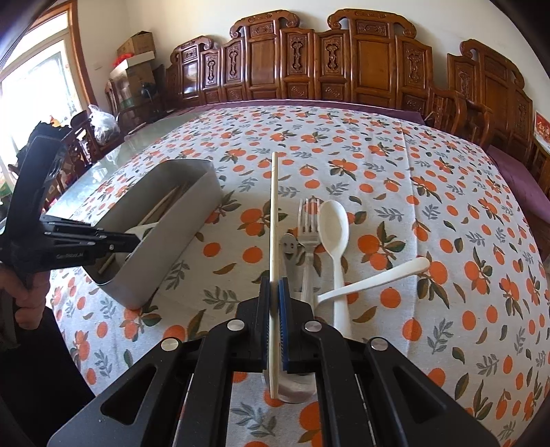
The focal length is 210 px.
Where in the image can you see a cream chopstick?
(274,213)

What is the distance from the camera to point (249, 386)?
0.425 feet

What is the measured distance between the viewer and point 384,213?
0.765 ft

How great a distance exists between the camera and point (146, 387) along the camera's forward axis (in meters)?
0.047

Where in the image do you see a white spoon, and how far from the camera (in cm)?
[335,237], 21.2 cm

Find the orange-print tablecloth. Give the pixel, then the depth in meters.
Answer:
(430, 193), 0.249 meters

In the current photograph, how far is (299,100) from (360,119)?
75.0cm

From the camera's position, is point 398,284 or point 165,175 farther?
point 165,175

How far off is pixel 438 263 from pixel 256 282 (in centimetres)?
19.3

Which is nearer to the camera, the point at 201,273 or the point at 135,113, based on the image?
the point at 201,273

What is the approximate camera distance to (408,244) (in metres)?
0.198

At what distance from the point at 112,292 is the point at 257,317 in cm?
16.1

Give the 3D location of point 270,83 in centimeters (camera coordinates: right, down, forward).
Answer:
(-2.3, -97.0, 113.7)

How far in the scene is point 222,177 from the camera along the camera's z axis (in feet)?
1.084

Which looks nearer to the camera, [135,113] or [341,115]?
[341,115]

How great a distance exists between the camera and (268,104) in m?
1.074

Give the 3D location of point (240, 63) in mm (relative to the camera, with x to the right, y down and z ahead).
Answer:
(-235, -1186, 1129)

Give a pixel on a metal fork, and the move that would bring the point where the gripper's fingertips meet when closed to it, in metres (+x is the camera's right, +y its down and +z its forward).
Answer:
(308, 227), offset (0.037, -0.042, 0.103)

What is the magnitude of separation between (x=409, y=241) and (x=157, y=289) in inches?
11.07

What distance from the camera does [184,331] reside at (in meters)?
0.166

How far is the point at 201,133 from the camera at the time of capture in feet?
1.707
